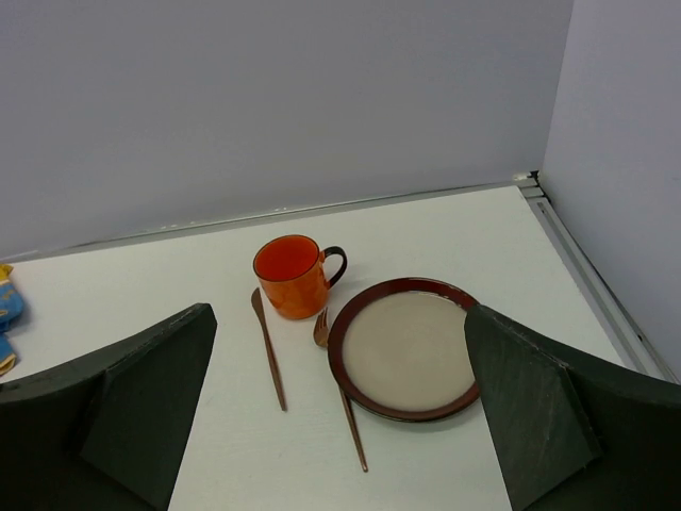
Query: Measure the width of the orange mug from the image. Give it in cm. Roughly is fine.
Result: 11 centimetres
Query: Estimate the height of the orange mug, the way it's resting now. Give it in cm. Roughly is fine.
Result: 9 centimetres
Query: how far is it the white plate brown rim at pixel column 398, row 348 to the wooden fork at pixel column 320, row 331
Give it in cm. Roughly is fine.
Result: 10 centimetres
